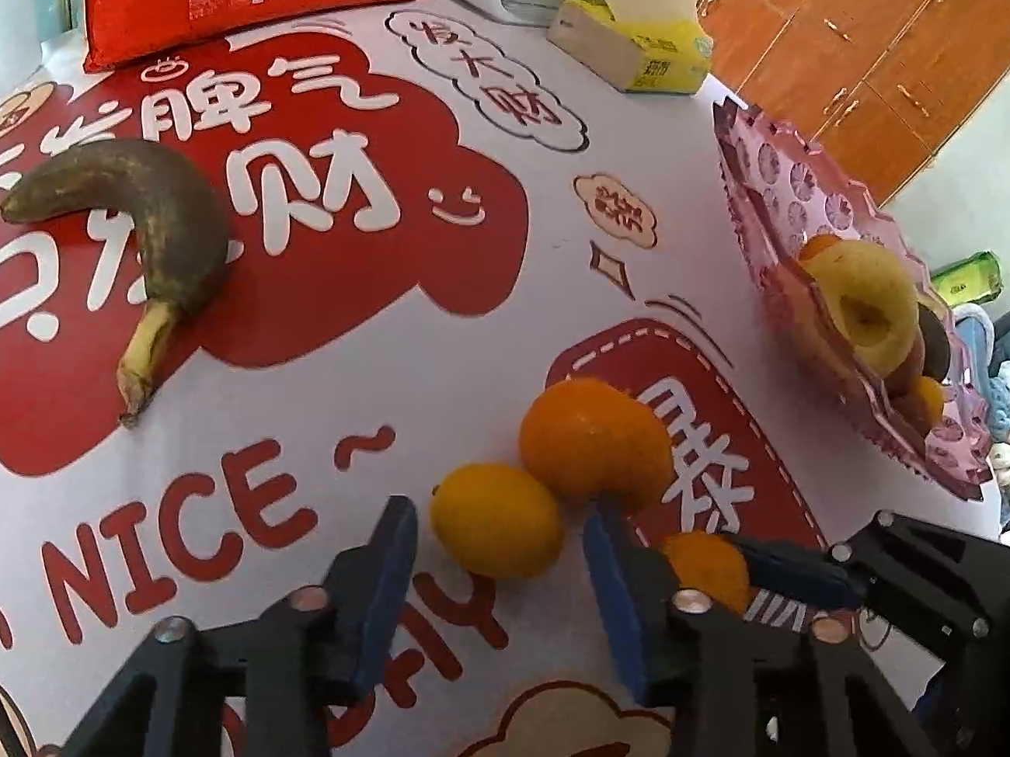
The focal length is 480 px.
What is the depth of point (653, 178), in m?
0.271
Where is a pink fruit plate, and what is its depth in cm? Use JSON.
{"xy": [788, 194], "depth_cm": 27.4}
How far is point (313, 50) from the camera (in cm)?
23.8
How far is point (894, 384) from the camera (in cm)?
18.8
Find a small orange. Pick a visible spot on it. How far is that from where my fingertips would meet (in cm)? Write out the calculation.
Where the fingertips would meet: at (492, 515), depth ≈ 13.1 cm
Small orange: at (589, 439), depth ≈ 12.3 cm
Forward = object depth - fingertip depth = 12.3 - 13.1 = -0.8 cm
Right of the fingertips ≈ 2.5 cm
Down from the fingertips ≈ -2.2 cm
Straight-line distance = sqrt(forward^2 + right^2 + down^2) = sqrt((-0.8)^2 + 2.5^2 + (-2.2)^2) = 3.4 cm
